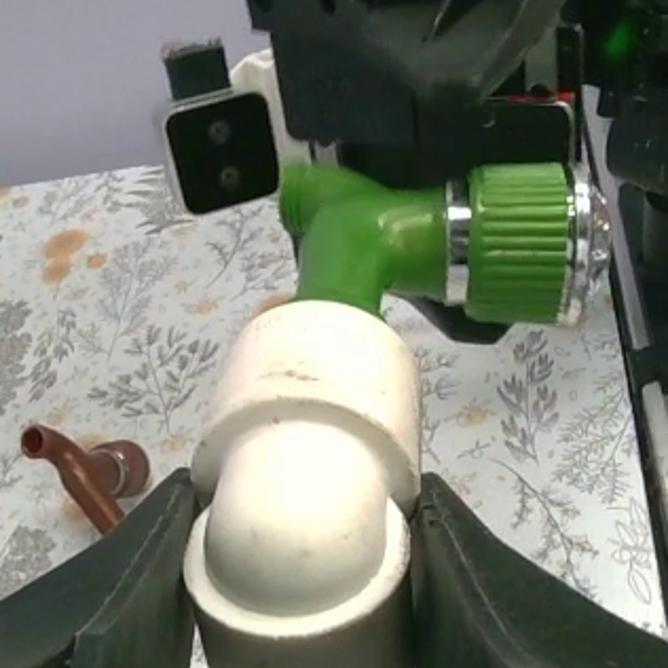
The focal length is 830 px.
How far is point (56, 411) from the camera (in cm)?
61.8
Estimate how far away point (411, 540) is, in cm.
11.9
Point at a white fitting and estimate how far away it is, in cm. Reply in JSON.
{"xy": [307, 468], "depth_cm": 11.4}
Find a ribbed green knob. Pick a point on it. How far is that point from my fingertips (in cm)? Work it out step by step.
Where the fingertips would meet: pixel (303, 488), depth ≈ 14.9 cm
Ribbed green knob: pixel (518, 203), depth ≈ 18.7 cm
Forward = object depth - fingertip depth = 18.7 - 14.9 = 3.8 cm
Right of the fingertips ≈ 4.8 cm
Down from the fingertips ≈ -6.0 cm
Distance = √(forward² + right² + down²) = √(3.8² + 4.8² + (-6.0)²) = 8.6 cm
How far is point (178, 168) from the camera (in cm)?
31.0
